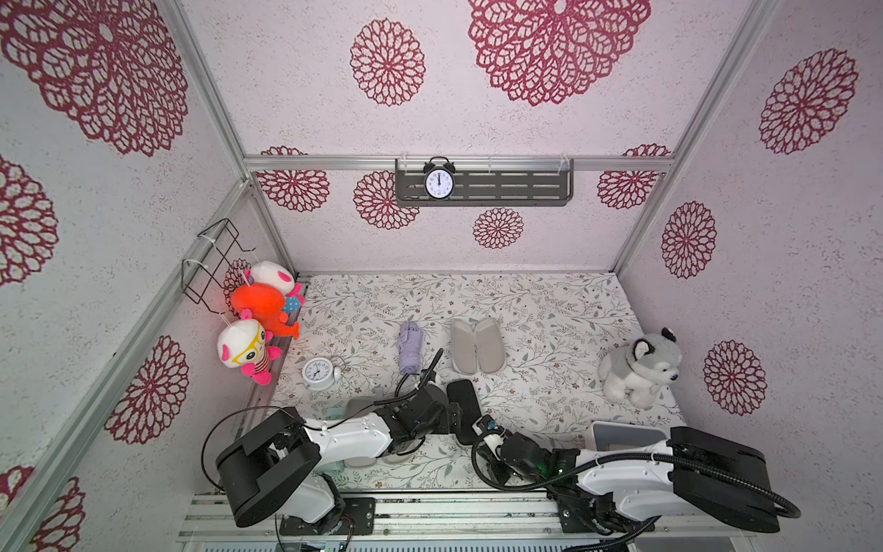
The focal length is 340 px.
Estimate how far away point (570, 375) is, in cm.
98.4
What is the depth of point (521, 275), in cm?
124.2
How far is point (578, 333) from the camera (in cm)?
108.0
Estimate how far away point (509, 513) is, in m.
0.771
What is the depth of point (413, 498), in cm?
78.6
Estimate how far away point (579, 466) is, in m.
0.606
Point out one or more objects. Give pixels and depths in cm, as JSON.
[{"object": "grey tray", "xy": [601, 433], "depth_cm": 82.0}, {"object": "husky plush toy", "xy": [633, 374], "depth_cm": 86.0}, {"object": "white alarm clock", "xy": [319, 374], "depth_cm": 94.7}]
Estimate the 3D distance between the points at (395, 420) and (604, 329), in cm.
76.0
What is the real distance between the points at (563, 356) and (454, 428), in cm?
43.2
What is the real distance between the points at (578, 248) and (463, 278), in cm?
42.1
